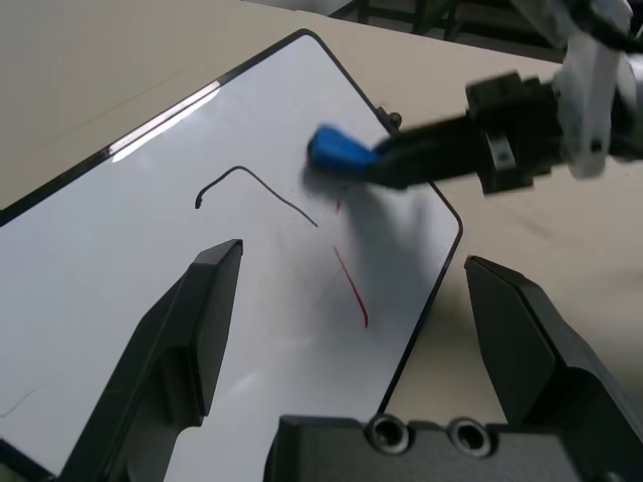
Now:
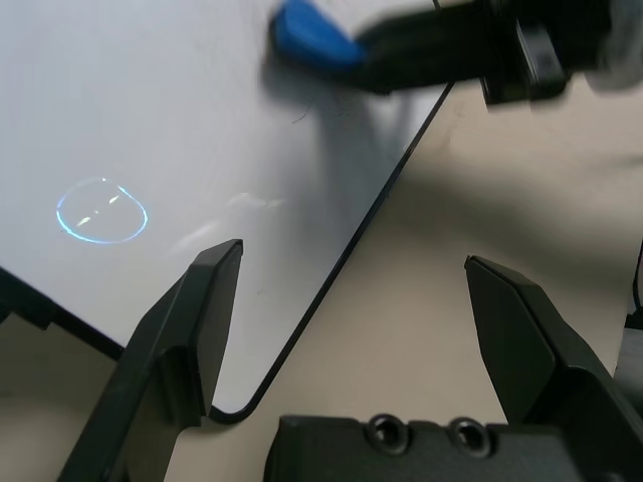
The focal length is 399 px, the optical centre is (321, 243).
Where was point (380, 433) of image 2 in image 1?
on the gripper
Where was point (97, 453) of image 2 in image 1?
on the gripper
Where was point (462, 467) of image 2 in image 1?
on the gripper
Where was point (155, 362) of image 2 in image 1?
on the gripper
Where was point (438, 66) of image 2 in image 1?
moved
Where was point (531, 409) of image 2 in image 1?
on the gripper
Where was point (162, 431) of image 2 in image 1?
on the gripper
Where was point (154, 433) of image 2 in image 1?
on the gripper
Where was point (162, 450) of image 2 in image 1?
on the gripper
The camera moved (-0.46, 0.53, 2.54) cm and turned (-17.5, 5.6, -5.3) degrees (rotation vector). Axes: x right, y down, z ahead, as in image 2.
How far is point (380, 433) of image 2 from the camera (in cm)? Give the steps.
In image 1: it moves with the camera, so can't triangulate
Depth ≈ 6.1 cm
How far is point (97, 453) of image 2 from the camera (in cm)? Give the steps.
In image 1: it moves with the camera, so can't triangulate
Depth ≈ 5.7 cm
